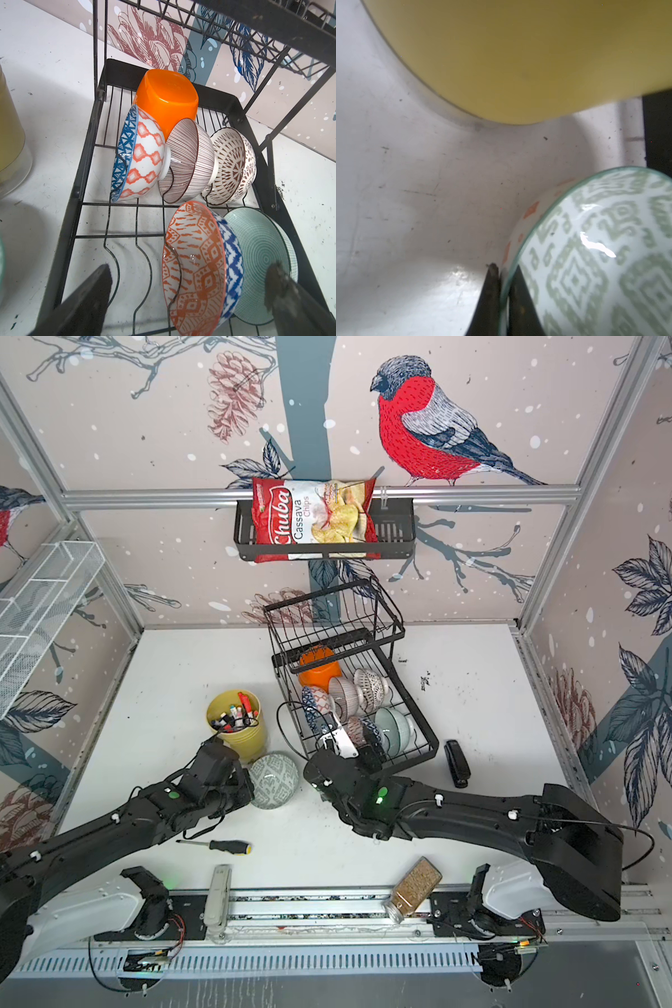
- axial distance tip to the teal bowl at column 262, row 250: 3.5 in
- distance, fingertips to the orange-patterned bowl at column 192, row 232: 6.0 in
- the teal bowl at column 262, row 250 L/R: Right
